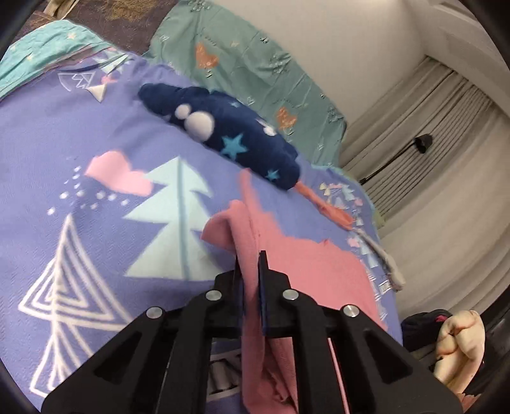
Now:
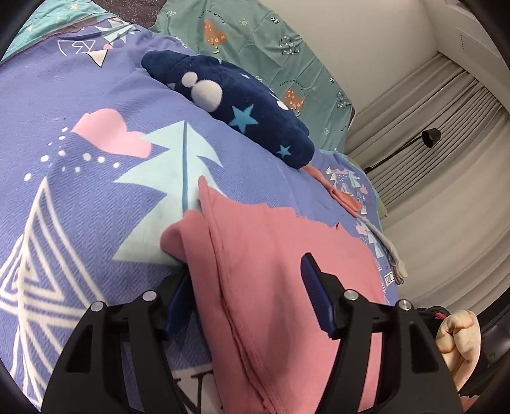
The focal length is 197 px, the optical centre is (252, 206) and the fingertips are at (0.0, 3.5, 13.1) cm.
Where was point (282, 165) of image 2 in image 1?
[270, 189]
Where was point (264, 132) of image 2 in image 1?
[253, 158]
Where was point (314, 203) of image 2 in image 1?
[301, 223]
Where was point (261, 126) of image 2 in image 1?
[250, 153]
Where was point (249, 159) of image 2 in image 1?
[237, 188]
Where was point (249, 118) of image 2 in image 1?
[238, 146]
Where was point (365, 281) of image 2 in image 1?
[354, 293]
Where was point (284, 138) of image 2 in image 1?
[271, 164]
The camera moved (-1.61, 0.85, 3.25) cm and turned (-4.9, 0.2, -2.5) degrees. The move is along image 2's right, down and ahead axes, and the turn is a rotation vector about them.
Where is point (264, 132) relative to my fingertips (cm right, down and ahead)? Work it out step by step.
In image 1: (253, 158)
Lens distortion: small
Corrected for the turn = (253, 158) rotated by (4.9, -0.2, 2.5) degrees = (255, 140)
Shift in x = 255 - 264 = -9 px, too small to triangulate
Depth by eye: about 32.9 cm
Right of the camera: about 2.2 cm
Down from the camera: about -13.2 cm
From the fingertips = (right, down, depth) - fingertips = (2.2, -13.2, 32.9) - (0.0, 3.5, 13.1) = (2.2, -16.7, 19.8) cm
Would the fingertips close on that exact spot? no
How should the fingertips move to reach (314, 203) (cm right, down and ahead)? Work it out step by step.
In image 1: (301, 223)
Lens distortion: too large to triangulate
Depth by eye: about 32.5 cm
Right of the camera: about 10.7 cm
Down from the camera: about -0.5 cm
From the fingertips = (right, down, depth) - fingertips = (10.7, -0.5, 32.5) - (0.0, 3.5, 13.1) = (10.7, -4.0, 19.4) cm
Would the fingertips close on that exact spot? no
